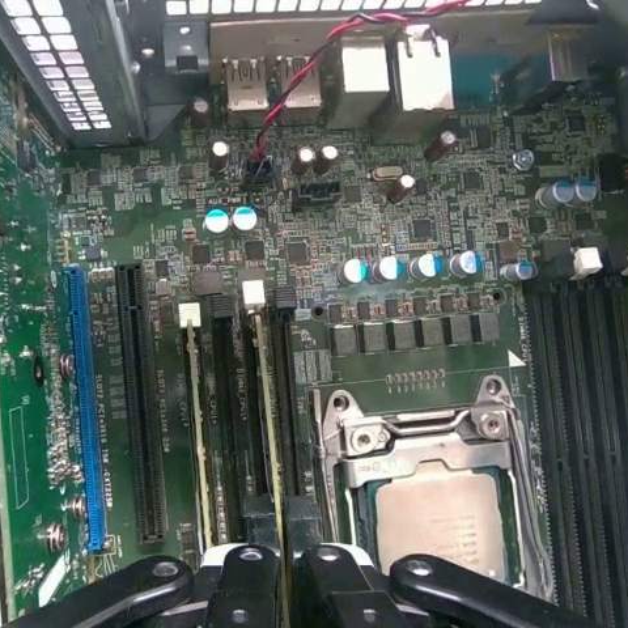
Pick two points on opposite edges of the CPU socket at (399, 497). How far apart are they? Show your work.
Physical size ≈ 7.4 cm
Edges: (327, 504), (531, 485)
Apparent size = √((531 - 327)² + (504 - 485)²) = 205 px
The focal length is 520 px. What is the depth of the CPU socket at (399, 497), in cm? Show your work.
Depth = focal length × physical size / apparent size = 520 × 7.4 / 205 = 18.8 cm
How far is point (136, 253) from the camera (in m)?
0.178
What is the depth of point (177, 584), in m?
0.093
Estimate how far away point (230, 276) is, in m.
0.179
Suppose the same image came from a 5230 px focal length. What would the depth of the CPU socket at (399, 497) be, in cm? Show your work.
Depth = focal length × physical size / apparent size = 5230 × 7.4 / 205 = 188.8 cm
